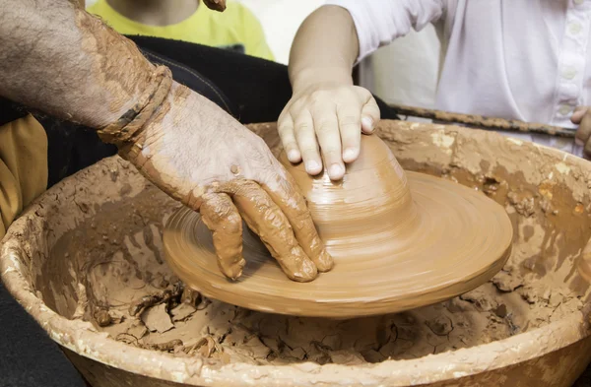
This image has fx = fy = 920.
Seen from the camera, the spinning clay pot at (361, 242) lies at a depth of 84 cm.
